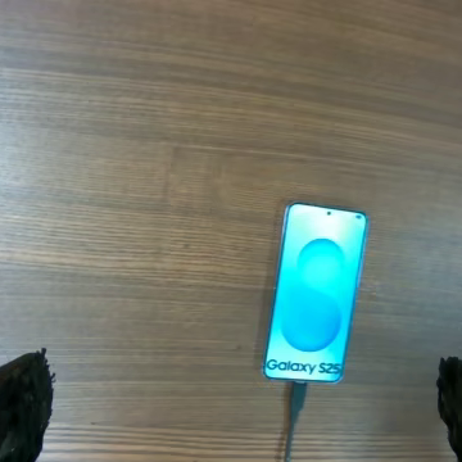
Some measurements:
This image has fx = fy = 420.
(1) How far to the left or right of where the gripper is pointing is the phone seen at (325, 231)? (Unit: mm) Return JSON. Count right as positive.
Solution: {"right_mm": 58}
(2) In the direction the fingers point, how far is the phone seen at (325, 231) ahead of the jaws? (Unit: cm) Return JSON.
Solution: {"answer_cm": 23.2}
